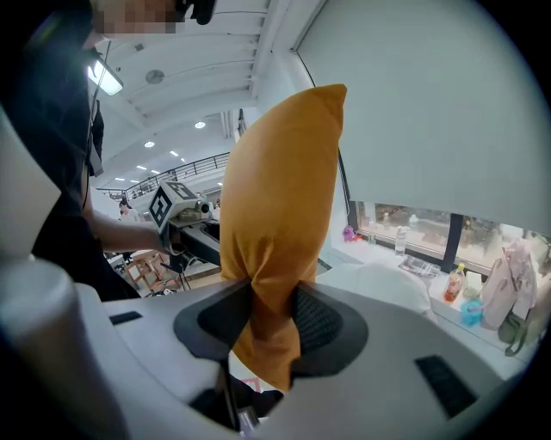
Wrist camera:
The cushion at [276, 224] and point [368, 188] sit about 1178 millimeters from each other.
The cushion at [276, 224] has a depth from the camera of 95 millimeters.
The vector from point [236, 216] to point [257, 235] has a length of 25 millimeters.
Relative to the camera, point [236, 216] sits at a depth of 105 millimeters.
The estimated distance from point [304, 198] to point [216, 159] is 7673 millimeters.
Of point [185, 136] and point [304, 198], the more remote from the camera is point [185, 136].
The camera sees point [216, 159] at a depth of 6330 millimeters.
